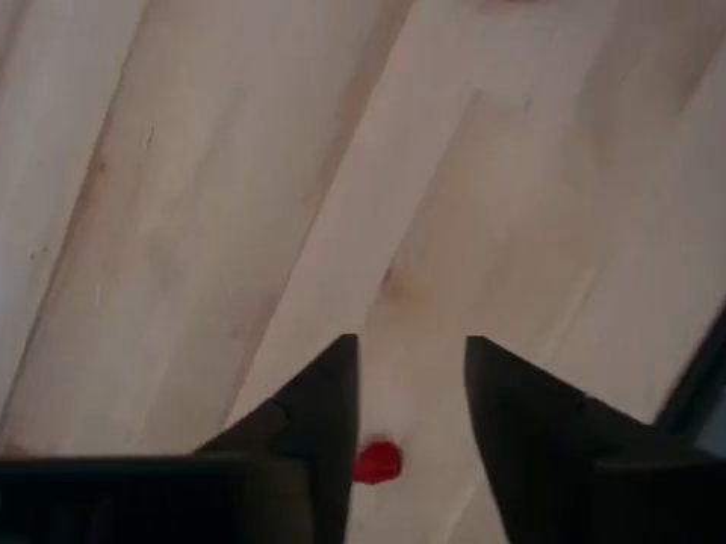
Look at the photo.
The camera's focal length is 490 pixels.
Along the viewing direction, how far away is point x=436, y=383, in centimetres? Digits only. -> 26.4
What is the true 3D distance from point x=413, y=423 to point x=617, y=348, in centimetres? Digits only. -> 11.3
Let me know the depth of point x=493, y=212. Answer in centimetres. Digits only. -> 25.1
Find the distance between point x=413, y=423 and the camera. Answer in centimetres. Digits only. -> 26.8
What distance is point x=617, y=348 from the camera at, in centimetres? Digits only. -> 24.6
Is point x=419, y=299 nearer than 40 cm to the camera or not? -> yes
